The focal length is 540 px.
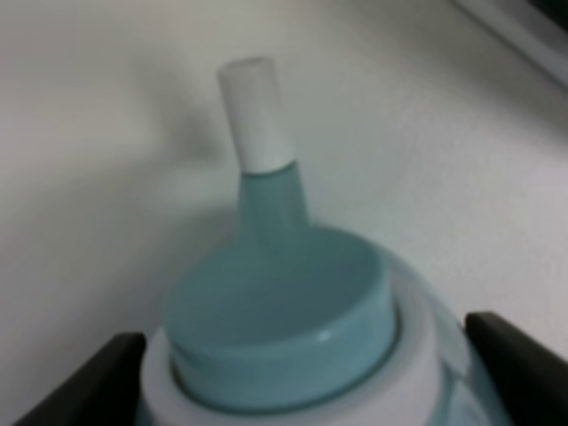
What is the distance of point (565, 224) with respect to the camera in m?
0.123

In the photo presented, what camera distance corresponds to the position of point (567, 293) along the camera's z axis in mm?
125

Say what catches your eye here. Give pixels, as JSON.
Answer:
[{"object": "pencil sharpener", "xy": [285, 327]}]
